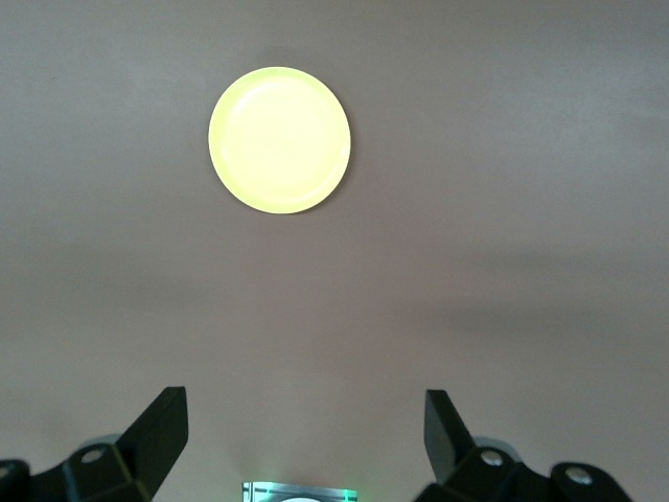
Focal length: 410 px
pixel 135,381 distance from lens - 64.1 cm
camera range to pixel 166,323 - 61.5 cm
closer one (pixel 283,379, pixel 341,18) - pixel 341,18
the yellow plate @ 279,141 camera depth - 53.9 cm
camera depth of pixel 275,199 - 55.6 cm
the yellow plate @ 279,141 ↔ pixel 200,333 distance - 31.1 cm
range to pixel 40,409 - 66.0 cm
